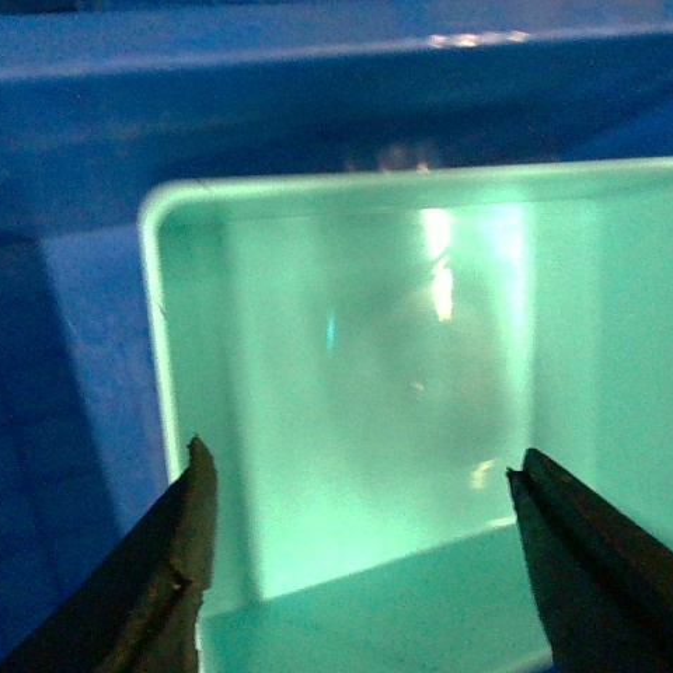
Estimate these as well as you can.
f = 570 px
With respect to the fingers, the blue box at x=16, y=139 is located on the left.
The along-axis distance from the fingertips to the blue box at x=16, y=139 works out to 10 centimeters.
